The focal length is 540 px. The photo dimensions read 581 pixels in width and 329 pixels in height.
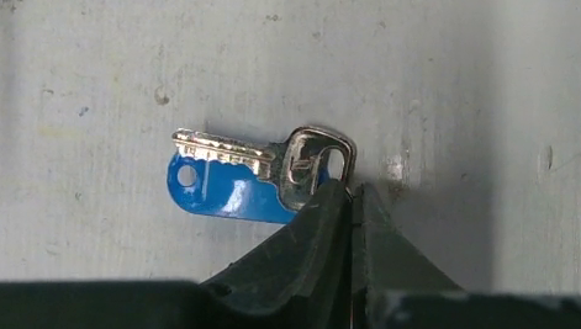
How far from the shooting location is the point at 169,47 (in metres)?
0.18

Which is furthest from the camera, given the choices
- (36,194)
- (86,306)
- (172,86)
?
(36,194)

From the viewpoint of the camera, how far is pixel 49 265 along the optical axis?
199 mm

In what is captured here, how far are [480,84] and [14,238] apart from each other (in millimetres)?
168

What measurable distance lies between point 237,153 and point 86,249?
0.07 meters

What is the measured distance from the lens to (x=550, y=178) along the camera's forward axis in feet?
0.44

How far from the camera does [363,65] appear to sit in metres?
0.15

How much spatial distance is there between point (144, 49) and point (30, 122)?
0.172 ft

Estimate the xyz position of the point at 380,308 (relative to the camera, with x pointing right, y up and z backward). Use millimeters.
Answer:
(6, -9, -34)

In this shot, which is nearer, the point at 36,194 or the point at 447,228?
the point at 447,228

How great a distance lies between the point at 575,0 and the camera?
129mm

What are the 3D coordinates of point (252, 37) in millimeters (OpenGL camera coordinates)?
(-11, 39, -166)

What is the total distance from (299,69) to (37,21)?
10.0 cm

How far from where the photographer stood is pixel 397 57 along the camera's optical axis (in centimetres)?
14.8

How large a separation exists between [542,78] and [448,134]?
2.9 cm

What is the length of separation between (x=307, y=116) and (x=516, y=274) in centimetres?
7.4

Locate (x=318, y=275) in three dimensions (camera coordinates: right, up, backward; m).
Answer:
(0.005, -0.018, -0.087)

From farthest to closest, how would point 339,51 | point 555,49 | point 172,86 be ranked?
point 172,86
point 339,51
point 555,49

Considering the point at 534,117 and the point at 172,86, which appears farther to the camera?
the point at 172,86

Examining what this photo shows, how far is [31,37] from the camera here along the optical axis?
7.84 inches

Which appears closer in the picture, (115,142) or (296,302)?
(296,302)

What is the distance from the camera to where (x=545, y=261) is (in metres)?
0.14

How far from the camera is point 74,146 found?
193mm
